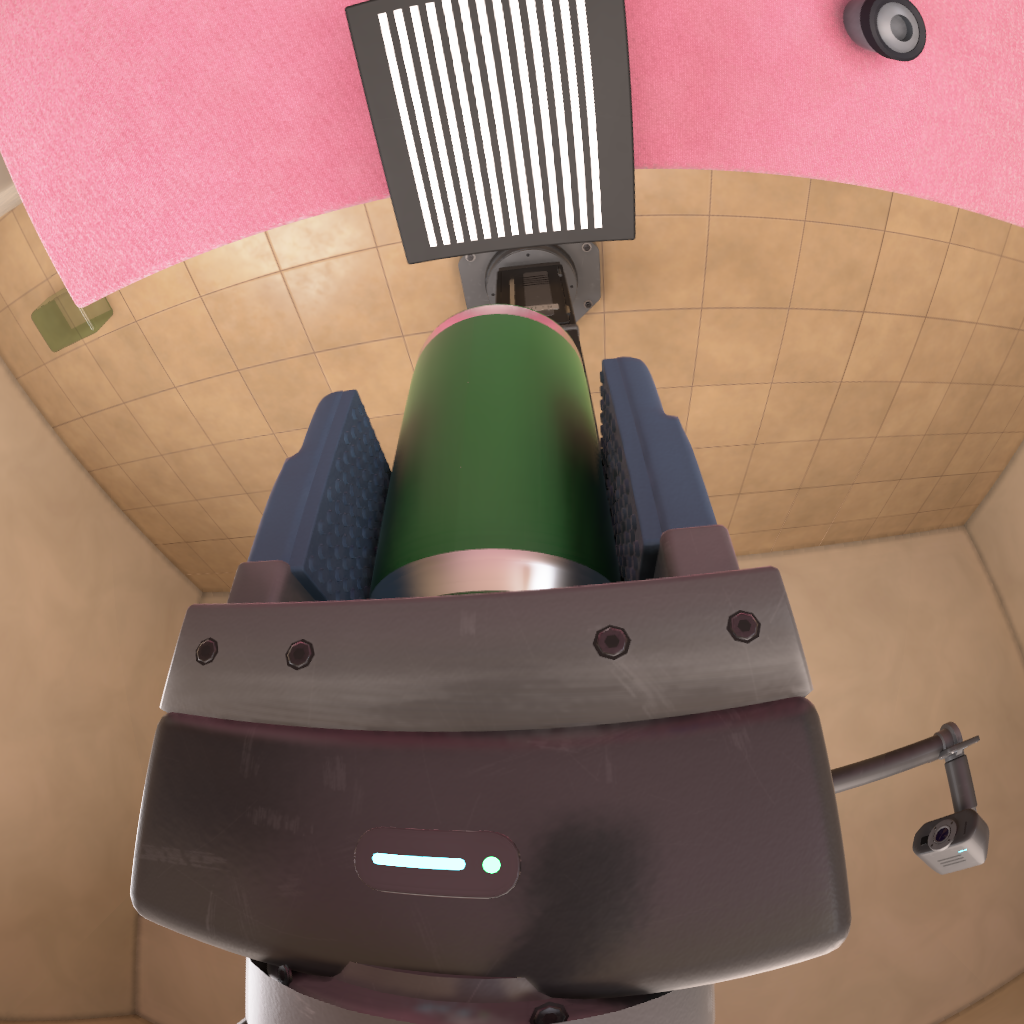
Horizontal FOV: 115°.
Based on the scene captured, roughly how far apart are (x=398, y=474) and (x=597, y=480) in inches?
1.86

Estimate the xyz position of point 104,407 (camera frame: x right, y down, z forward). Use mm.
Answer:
(-1639, -420, 1565)

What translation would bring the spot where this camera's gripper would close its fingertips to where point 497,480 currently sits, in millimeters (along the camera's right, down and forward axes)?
(3, 15, -27)

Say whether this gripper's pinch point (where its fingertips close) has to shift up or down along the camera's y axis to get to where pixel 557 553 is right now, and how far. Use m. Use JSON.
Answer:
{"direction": "down", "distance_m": 0.029}

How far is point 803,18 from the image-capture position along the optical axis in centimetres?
29.1

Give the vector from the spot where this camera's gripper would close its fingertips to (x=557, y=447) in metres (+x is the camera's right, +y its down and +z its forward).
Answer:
(0.016, 0.007, -0.016)

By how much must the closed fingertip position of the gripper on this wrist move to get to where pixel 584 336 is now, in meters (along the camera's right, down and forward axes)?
(0.224, -0.507, 1.334)

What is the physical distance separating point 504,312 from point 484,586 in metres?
0.09

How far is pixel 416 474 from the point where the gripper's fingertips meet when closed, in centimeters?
2.7

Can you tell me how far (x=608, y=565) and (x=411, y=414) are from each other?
0.07m

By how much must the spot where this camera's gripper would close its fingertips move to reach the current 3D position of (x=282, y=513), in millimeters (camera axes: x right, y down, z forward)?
(-39, 21, -37)

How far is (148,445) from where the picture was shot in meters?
1.75

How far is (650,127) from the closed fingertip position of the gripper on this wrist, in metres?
0.51

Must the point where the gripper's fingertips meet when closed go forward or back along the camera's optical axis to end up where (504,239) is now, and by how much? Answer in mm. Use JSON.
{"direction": "forward", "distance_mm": 298}

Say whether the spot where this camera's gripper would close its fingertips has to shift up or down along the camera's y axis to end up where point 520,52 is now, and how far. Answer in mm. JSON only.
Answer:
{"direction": "up", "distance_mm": 343}

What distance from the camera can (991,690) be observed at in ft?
5.45

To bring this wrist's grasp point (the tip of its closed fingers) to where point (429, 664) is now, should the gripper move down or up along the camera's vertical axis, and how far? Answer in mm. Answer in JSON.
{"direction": "down", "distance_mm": 41}

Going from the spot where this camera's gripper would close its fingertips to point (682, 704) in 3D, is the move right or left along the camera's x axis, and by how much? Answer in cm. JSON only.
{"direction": "right", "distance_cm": 2.7}

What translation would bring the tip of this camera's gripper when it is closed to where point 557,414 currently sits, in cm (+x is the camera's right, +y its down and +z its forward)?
(1.7, -0.2, -0.8)

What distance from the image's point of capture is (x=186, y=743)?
0.06 m
